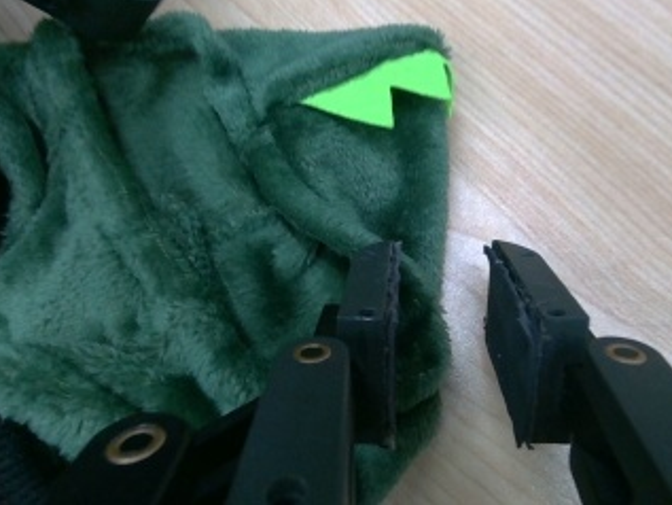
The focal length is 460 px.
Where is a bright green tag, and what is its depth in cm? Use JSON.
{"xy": [357, 98], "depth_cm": 11.3}
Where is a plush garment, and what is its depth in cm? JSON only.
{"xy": [198, 198], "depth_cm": 11.2}
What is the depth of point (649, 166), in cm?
12.9
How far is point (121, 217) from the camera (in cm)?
9.8
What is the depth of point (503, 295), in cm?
8.8
